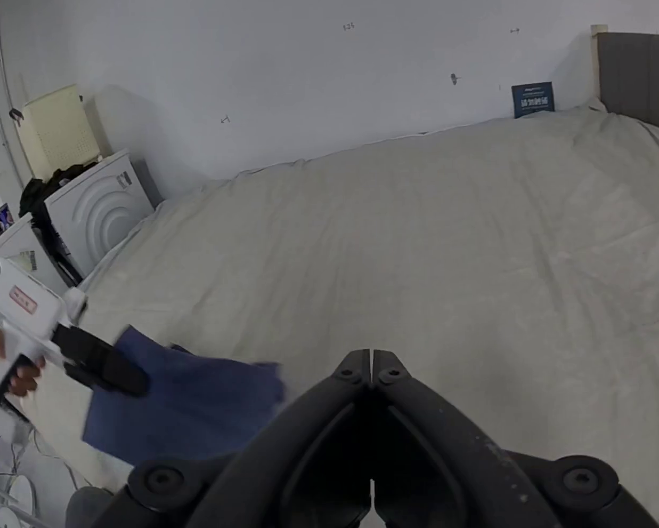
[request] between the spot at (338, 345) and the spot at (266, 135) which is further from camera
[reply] The spot at (266, 135).
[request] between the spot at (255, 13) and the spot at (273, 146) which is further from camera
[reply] The spot at (273, 146).
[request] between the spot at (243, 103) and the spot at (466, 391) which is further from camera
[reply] The spot at (243, 103).
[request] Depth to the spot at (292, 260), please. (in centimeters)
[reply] 56.9 centimetres.
